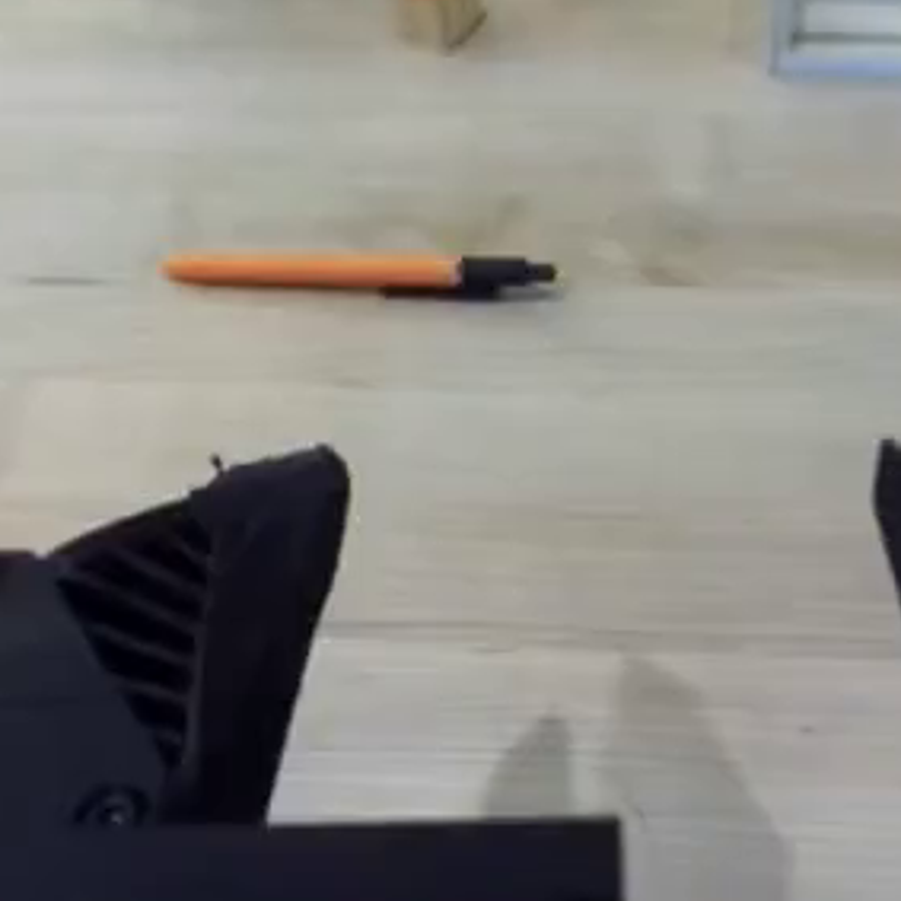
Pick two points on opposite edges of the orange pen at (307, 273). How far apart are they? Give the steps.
True size: about 14.6 cm
Edge pixels: (163, 272), (555, 277)
Size in pixels = sqrt((555 - 163)^2 + (277 - 272)^2) = 392 px
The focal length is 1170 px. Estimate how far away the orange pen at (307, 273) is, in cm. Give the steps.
Depth = focal length * true size / size in pixels = 1170 * 14.6 / 392 = 43.6 cm
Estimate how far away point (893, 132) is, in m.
0.453
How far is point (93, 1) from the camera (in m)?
0.534
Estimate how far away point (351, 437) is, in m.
0.385
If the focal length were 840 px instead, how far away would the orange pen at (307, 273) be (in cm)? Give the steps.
Depth = focal length * true size / size in pixels = 840 * 14.6 / 392 = 31.3 cm
